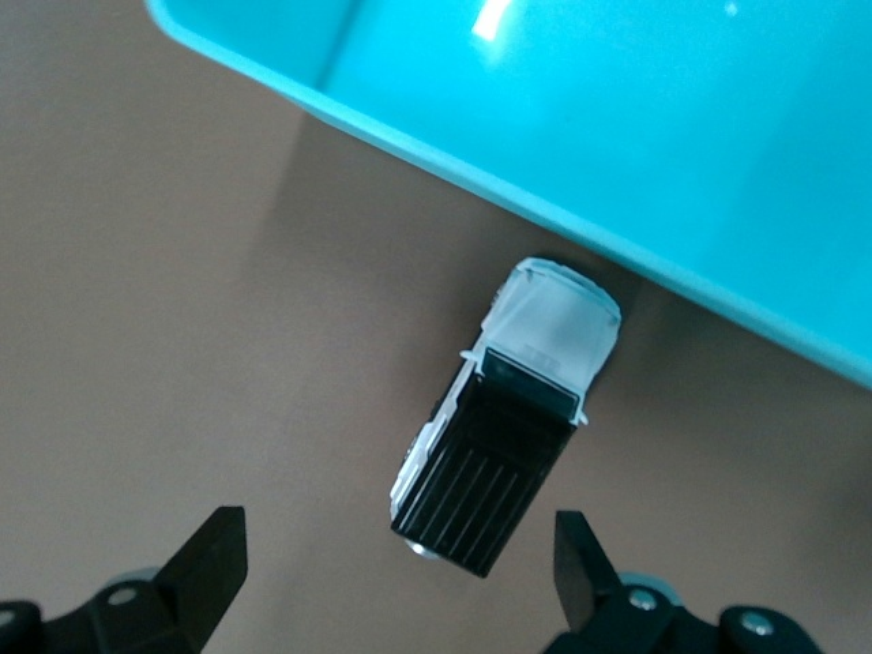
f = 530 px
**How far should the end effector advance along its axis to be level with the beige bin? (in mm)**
I'd need a view that shows the beige bin, and this one doesn't.

**how far forward along the tool axis is the white jeep toy relative to the finger tips
(in mm)**
Looks like 36 mm.

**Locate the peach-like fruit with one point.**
The camera can't see the peach-like fruit from here.

